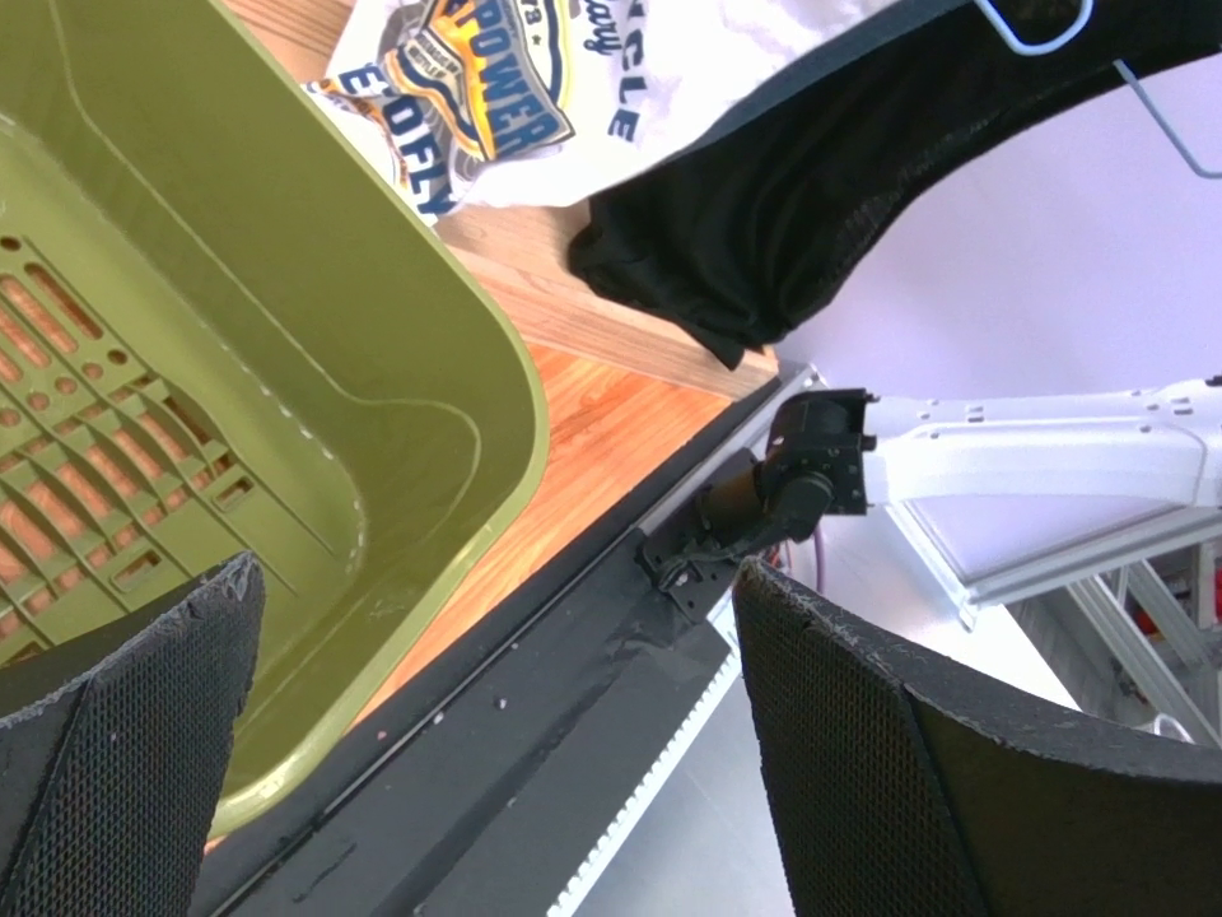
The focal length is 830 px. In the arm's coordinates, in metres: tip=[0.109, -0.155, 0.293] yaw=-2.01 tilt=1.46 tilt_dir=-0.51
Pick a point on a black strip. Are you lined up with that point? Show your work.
Black strip: pixel (248, 855)
Spot straight below the gripper: (148, 801)
Gap right in the picture ~ 0.053 m
Gap up in the picture ~ -0.014 m
Picture right, in the arm's axes = (cos(yaw), sin(yaw)) = (cos(-2.01), sin(-2.01)) = (-0.425, -0.905)
Picture up, in the arm's axes = (-sin(yaw), cos(yaw)) = (0.905, -0.425)
Move = gap right * picture right + gap up * picture up = 0.053 * (-0.425, -0.905) + (-0.014) * (0.905, -0.425) = (-0.035, -0.042) m
Goal = tip + move = (0.109, -0.155) + (-0.035, -0.042) = (0.074, -0.197) m
Length of the move = sqrt((-0.035)**2 + (-0.042)**2) = 0.055 m
Lined up (within 0.02 m)? 0.055 >= 0.02, so no
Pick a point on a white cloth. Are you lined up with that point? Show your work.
White cloth: pixel (508, 103)
Spot straight below the gripper: (148, 801)
Gap right in the picture ~ 0.095 m
Gap up in the picture ~ 0.391 m
Picture right, in the arm's axes = (cos(yaw), sin(yaw)) = (cos(-2.01), sin(-2.01)) = (-0.425, -0.905)
Picture up, in the arm's axes = (-sin(yaw), cos(yaw)) = (0.905, -0.425)
Move = gap right * picture right + gap up * picture up = 0.095 * (-0.425, -0.905) + 0.391 * (0.905, -0.425) = (0.313, -0.252) m
Goal = tip + move = (0.109, -0.155) + (0.313, -0.252) = (0.422, -0.407) m
Length of the move = sqrt(0.313**2 + (-0.252)**2) = 0.402 m
Lined up (within 0.02 m)? 0.402 >= 0.02, so no
